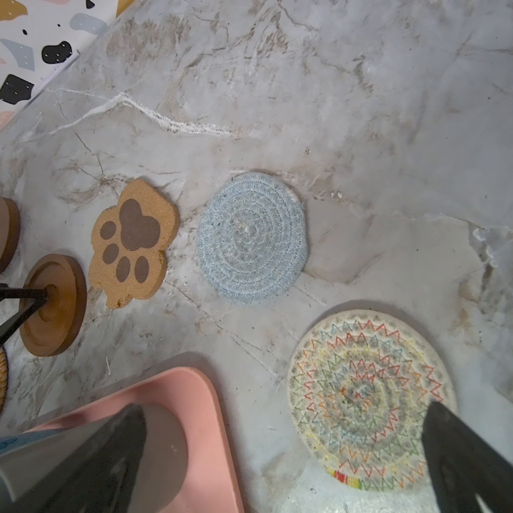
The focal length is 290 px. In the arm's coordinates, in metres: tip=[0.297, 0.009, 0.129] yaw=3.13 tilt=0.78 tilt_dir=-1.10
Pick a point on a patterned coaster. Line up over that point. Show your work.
Patterned coaster: pixel (364, 396)
Going straight down, the gripper lands at: (353, 368)
Offset right in the image ≈ 0.006 m
Offset up in the image ≈ -0.016 m
Image right, in the arm's axes = (cos(yaw), sin(yaw)) = (cos(3.13), sin(3.13)) = (-1.000, 0.012)
Image up, in the arm's axes = (-sin(yaw), cos(yaw)) = (-0.012, -1.000)
Move = offset right × image right + offset up × image up = 0.006 × (-1.000, 0.012) + (-0.016) × (-0.012, -1.000) = (-0.006, 0.016) m
Target = tip + move = (0.297, 0.009) + (-0.006, 0.016) = (0.291, 0.025) m
Distance to move = √((-0.006)² + 0.016²) = 0.017 m
Lined up before the move (within 0.02 m)? 0.017 < 0.02, so yes
